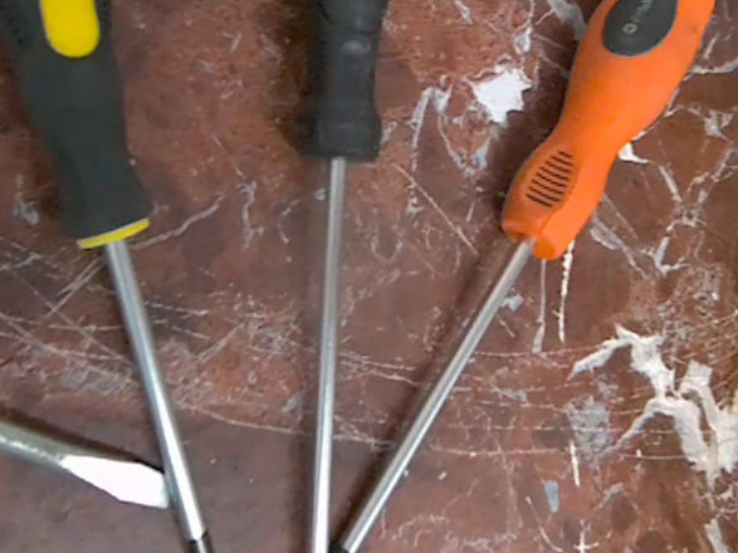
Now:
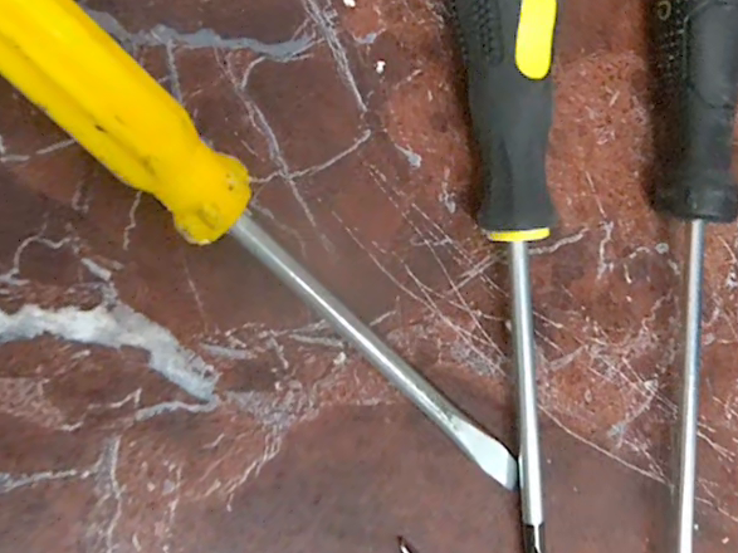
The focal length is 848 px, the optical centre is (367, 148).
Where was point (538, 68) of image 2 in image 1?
[82, 41]
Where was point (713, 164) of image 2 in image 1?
[345, 94]
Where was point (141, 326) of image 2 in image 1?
out of view
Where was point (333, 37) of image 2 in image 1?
out of view
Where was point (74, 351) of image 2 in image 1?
out of view
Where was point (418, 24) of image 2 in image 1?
out of view
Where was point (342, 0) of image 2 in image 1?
out of view
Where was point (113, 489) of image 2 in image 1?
out of view
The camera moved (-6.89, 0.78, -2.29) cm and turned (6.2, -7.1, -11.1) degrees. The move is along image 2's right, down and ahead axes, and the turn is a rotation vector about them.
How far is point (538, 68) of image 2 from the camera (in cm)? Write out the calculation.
Same point in image 1: (82, 41)
Lens distortion: small
Without the rotation = (82, 41) rotated by (-6.2, 7.1, 11.1) degrees = (213, 94)
Shift in x = 213 - 538 = -325 px
Pixels from centre = 213 - 367 = -154 px
Depth = (focal length * move right - pixels from centre * move ahead) / shift = (848 * (-6.89) - (-154) * (-2.29)) / (-325) = (-5842.72 - 352.66) / (-325) = -6195.38 / (-325) = 19.1 cm
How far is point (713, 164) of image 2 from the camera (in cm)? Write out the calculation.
Same point in image 1: (345, 94)
Lens distortion: small
Without the rotation = (345, 94) rotated by (-6.2, 7.1, 11.1) degrees = (452, 192)
Shift in x = 452 - 713 = -261 px
Pixels from centre = 452 - 367 = 85 px
Depth = (focal length * move right - pixels from centre * move ahead) / shift = (848 * (-6.89) - 85 * (-2.29)) / (-261) = (-5842.72 - (-194.65)) / (-261) = -5648.07 / (-261) = 21.6 cm
